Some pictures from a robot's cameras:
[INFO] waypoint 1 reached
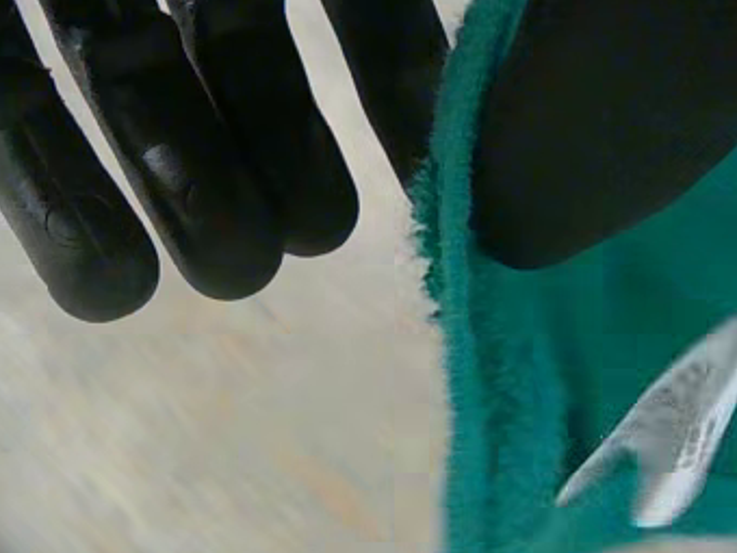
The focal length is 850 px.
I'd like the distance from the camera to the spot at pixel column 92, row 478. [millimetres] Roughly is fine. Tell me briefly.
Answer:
Somewhere near 655 mm.
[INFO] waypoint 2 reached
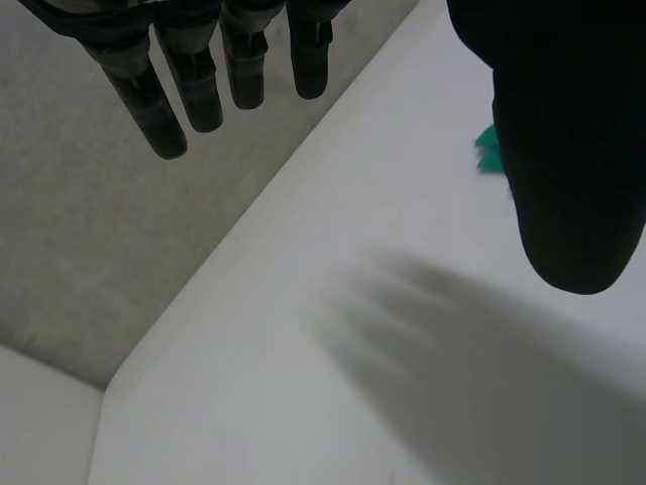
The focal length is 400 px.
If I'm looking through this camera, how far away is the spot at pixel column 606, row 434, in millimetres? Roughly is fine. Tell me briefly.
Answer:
149 mm, roughly.
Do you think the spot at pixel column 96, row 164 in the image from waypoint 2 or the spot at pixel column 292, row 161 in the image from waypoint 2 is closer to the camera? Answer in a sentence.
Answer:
The spot at pixel column 96, row 164 in the image from waypoint 2 is in front.
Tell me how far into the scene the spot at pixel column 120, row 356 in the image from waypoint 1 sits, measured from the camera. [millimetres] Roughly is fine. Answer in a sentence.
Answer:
It's 678 mm away.
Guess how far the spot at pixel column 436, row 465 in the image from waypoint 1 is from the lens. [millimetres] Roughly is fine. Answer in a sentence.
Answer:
It's roughly 587 mm from the lens.
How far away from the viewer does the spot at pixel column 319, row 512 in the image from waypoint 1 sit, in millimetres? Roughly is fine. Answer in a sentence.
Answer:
It's roughly 598 mm from the lens.
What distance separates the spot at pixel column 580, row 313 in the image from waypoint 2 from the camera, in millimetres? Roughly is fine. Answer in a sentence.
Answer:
It's about 183 mm away.
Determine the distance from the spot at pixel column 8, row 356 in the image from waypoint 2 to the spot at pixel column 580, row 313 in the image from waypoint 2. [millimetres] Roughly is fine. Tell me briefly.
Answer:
Looks like 729 mm.
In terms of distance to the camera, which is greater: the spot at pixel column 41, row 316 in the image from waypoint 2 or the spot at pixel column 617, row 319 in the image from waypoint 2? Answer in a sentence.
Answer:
The spot at pixel column 41, row 316 in the image from waypoint 2, it's more distant.
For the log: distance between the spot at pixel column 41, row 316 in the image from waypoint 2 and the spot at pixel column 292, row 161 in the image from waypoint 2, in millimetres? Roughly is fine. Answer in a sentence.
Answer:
I get 476 mm.
